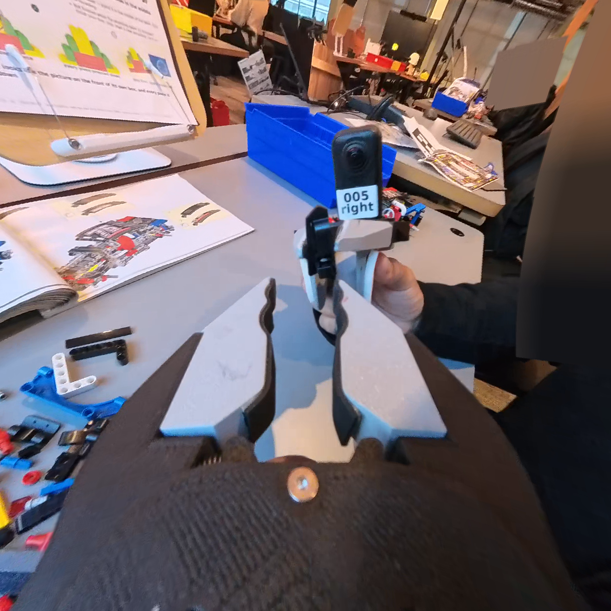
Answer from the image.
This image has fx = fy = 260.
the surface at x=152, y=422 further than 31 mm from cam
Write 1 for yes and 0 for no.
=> 1
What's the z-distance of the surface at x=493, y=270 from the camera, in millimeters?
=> 1047 mm
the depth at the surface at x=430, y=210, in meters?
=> 0.66 m
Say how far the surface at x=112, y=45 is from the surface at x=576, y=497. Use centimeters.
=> 68 cm
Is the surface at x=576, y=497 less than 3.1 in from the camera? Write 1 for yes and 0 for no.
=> 0
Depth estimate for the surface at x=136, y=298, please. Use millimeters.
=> 273 mm
